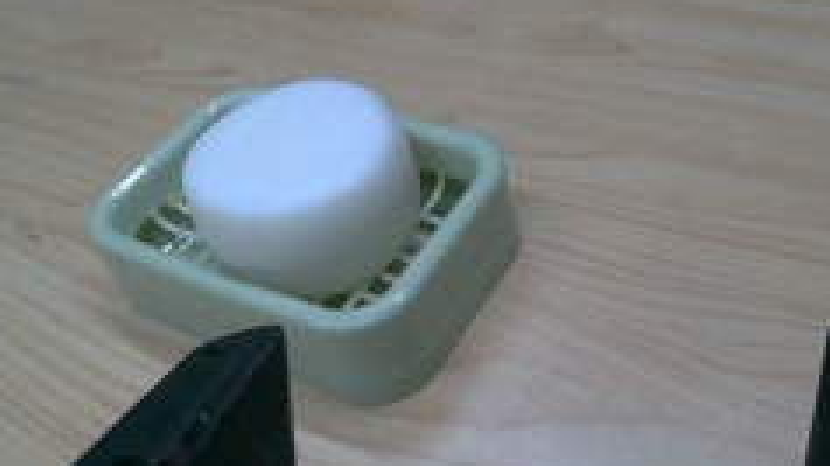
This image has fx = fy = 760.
Camera distance of the round white soap bar at (302,166)?
[1] 13 inches [2] 8 inches [3] 5 inches
[2] 8 inches
Is the round white soap bar at (302,166) small enough across to fit a 2 inches opening?
[1] No [2] Yes
[1] No
